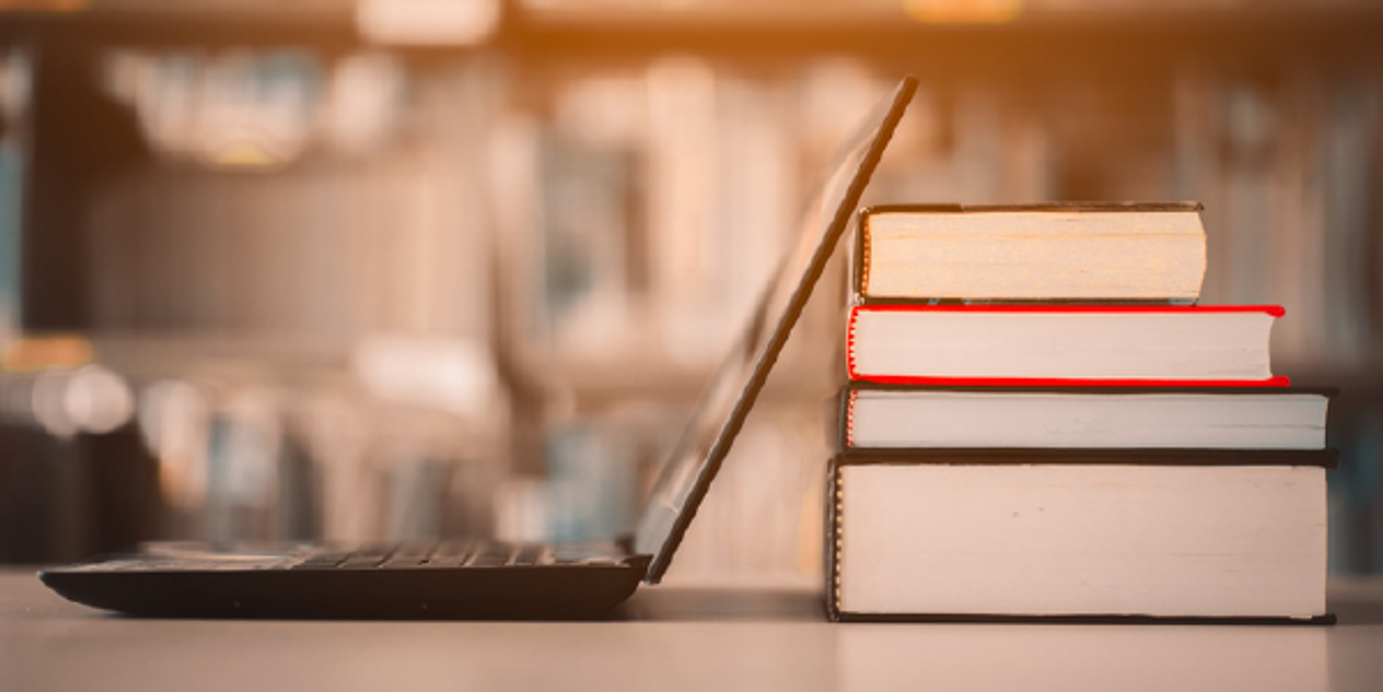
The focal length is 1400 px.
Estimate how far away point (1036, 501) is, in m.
0.501
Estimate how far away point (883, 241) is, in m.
0.520
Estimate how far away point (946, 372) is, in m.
0.508
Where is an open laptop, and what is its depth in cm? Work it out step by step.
Pixel: (510, 563)
Endpoints: (95, 605), (911, 93)
Size in the image = √((911 - 95)² + (605 - 93)²) = 963 px
Actual size ≈ 34.8 cm
Depth = focal length × actual size / size in the image = 1400 × 34.8 / 963 = 50.6 cm
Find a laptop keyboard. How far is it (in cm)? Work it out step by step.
Pixel: (452, 557)
Endpoints: (289, 566), (616, 554)
Size in the image = √((616 - 289)² + (566 - 554)²) = 327 px
Actual size ≈ 13.0 cm
Depth = focal length × actual size / size in the image = 1400 × 13.0 / 327 = 55.7 cm
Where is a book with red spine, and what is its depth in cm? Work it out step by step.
Pixel: (1063, 344)
Endpoints: (847, 344), (1266, 349)
Size in the image = √((1266 - 847)² + (349 - 344)²) = 419 px
Actual size ≈ 15.3 cm
Depth = focal length × actual size / size in the image = 1400 × 15.3 / 419 = 51.1 cm
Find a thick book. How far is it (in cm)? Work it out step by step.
Pixel: (1079, 538)
Endpoints: (830, 538), (1324, 538)
Size in the image = 1324 - 830 = 494 px
Actual size ≈ 17.7 cm
Depth = focal length × actual size / size in the image = 1400 × 17.7 / 494 = 50.2 cm
